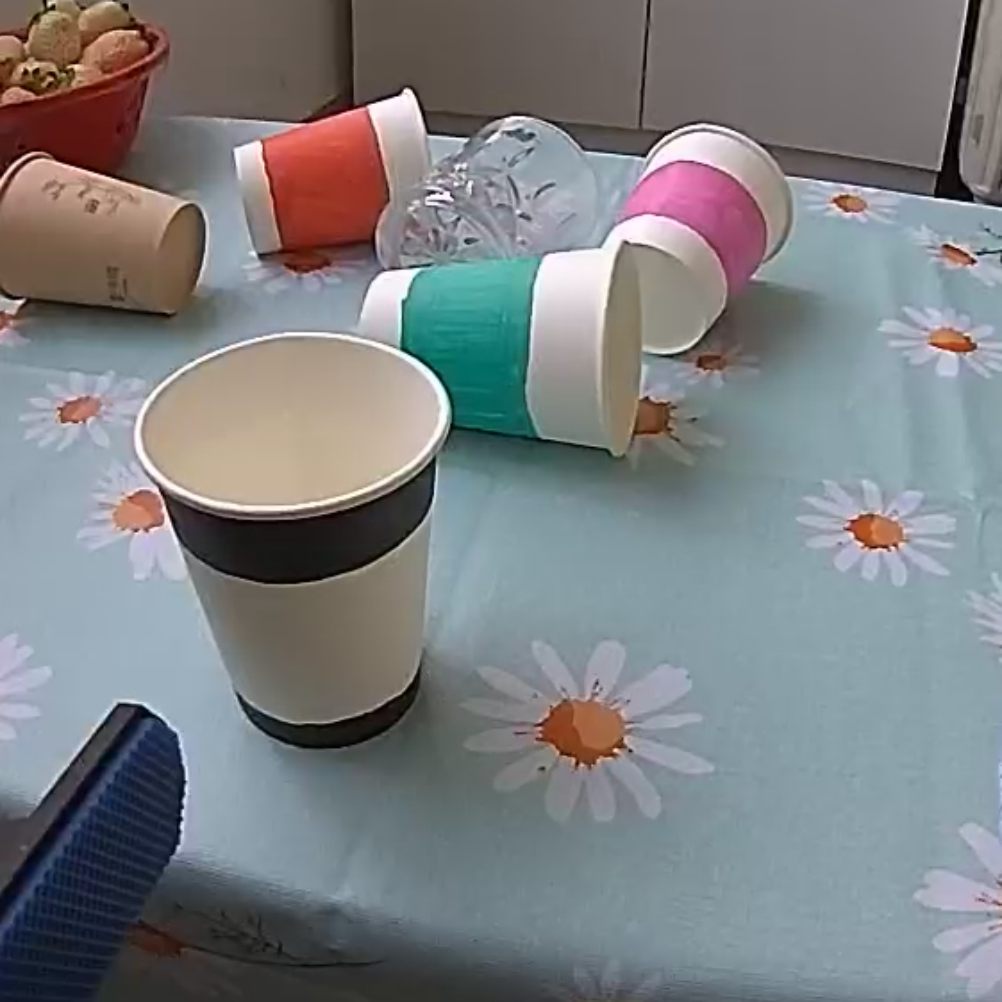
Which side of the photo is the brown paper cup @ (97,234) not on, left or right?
Right.
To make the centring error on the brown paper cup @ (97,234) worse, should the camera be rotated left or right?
Right.
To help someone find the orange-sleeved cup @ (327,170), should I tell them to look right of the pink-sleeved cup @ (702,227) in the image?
No.
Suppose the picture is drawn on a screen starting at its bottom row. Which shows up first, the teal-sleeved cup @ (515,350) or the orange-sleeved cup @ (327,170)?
The teal-sleeved cup.
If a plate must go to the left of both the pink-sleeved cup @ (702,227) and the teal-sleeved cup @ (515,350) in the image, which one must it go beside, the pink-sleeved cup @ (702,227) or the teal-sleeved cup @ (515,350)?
The teal-sleeved cup.
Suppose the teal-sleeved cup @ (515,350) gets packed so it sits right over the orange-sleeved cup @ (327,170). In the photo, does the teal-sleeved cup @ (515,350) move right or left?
Left.
